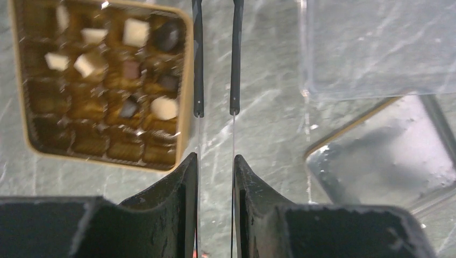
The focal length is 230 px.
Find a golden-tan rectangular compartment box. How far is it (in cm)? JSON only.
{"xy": [105, 76], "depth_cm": 25.5}
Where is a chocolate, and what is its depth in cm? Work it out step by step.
Location: (166, 34)
Endpoints: (155, 46), (178, 28)
Size in the image = √((178 − 155)² + (46 − 28)²) = 29 px
Real size ≈ 3.2 cm
Distance = focal length × real size / size in the image = 230 × 3.2 / 29 = 25.4 cm
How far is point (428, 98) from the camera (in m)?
0.301
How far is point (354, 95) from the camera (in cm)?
30.2
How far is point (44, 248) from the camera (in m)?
0.030
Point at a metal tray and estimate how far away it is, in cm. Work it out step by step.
Location: (382, 162)
Endpoints: (332, 201), (450, 129)
Size in the image = √((450 − 332)² + (201 − 129)²) = 138 px
Real size ≈ 18.5 cm
Distance = focal length × real size / size in the image = 230 × 18.5 / 138 = 30.8 cm
